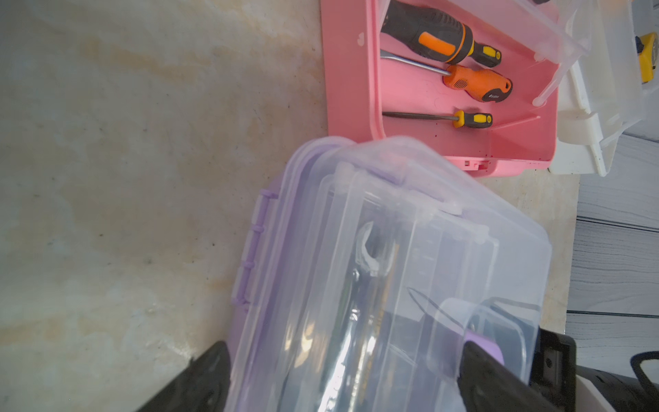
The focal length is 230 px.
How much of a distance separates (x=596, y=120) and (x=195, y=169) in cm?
46.8

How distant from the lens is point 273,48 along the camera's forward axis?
0.17m

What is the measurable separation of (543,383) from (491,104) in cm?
28.3

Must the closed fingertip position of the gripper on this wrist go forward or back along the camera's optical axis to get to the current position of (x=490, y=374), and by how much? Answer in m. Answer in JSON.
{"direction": "back", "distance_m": 0.021}

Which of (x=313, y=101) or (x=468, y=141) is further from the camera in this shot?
(x=468, y=141)

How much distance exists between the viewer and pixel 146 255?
138 mm

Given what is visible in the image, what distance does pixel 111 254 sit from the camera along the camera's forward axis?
0.426ft

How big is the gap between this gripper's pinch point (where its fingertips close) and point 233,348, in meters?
0.10

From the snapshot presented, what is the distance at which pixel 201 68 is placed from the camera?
0.480 ft

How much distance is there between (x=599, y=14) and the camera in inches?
12.01

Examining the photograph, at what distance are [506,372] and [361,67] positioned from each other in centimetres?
14.9

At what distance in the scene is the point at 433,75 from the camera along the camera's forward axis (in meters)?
0.25

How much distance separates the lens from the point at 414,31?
0.20 meters

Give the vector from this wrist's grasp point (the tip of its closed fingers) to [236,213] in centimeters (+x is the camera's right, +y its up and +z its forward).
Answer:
(-7.0, 5.2, 6.7)

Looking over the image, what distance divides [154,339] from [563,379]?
0.921ft

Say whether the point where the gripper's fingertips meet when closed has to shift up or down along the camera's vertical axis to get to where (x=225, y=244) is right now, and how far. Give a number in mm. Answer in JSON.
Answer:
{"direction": "up", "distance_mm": 32}

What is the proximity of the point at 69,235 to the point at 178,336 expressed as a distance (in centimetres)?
7.9

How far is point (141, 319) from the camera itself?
5.45 inches

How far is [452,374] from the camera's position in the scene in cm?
11.3

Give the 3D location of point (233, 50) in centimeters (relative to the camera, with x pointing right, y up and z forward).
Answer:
(-6.8, 10.4, 15.4)

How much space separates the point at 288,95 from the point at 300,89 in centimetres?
1.2

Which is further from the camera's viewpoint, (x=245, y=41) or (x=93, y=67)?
(x=245, y=41)

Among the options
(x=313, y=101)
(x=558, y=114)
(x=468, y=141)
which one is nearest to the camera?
(x=313, y=101)

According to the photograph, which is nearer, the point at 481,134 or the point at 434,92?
the point at 434,92

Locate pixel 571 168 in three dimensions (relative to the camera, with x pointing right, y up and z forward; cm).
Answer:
(40.9, 7.8, 40.0)

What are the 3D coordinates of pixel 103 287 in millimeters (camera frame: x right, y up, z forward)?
(-131, -38, 129)

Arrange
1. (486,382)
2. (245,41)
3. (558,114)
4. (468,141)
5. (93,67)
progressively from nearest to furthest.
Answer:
(486,382)
(93,67)
(245,41)
(468,141)
(558,114)
